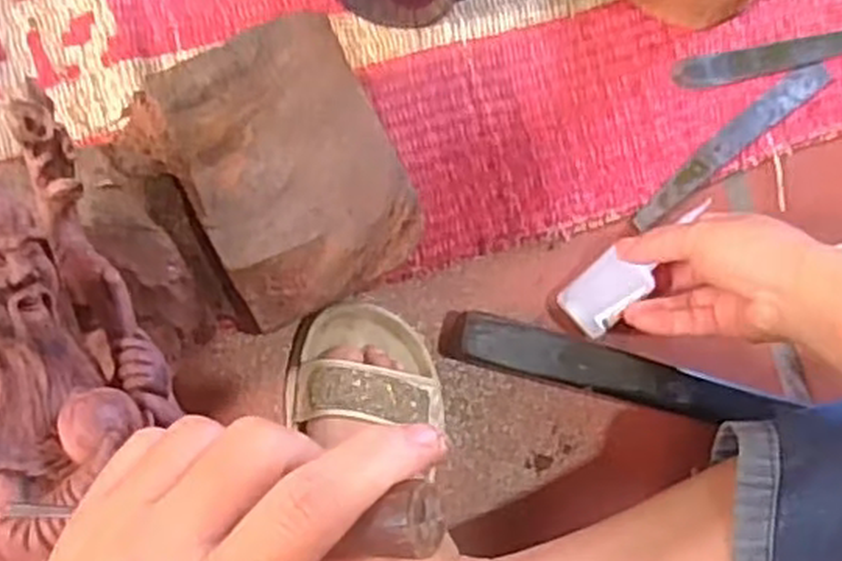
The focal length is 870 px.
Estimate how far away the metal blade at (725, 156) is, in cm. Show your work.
Edges: (634, 229), (823, 65)
True size ≈ 16.3 cm
Size in the image = √((823 - 634)² + (229 - 65)²) = 250 px
Distance = focal length · true size / size in the image = 870 · 16.3 / 250 = 56.7 cm
